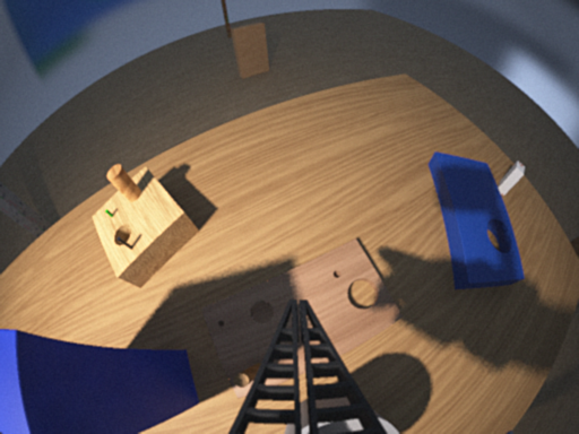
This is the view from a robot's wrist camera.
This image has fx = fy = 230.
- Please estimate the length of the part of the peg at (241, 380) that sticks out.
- about 68 millimeters
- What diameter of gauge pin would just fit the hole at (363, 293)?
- about 31 millimeters
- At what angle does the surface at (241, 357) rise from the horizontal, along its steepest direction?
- about 0°
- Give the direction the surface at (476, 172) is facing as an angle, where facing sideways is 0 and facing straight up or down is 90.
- about 90°
